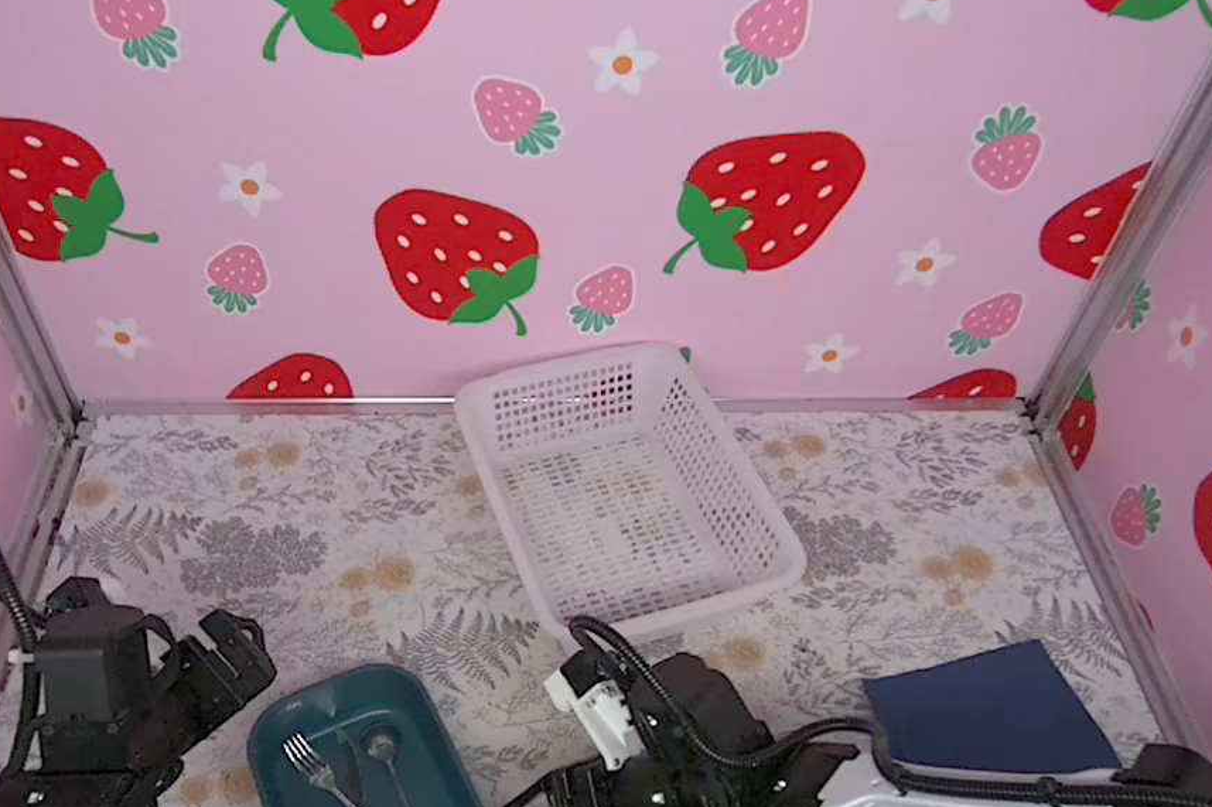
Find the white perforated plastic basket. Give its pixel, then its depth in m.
(627, 506), 1.138 m
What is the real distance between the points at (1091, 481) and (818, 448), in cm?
32.5
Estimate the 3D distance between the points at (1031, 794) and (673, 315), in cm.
76.3
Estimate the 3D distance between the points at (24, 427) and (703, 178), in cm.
81.8
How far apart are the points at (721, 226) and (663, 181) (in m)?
0.08
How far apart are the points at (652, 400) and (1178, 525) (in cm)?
55.0
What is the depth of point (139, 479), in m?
1.18
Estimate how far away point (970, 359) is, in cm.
123.7
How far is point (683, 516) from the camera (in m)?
1.13
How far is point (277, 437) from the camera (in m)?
1.22
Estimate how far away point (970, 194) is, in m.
1.07
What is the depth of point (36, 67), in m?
0.96
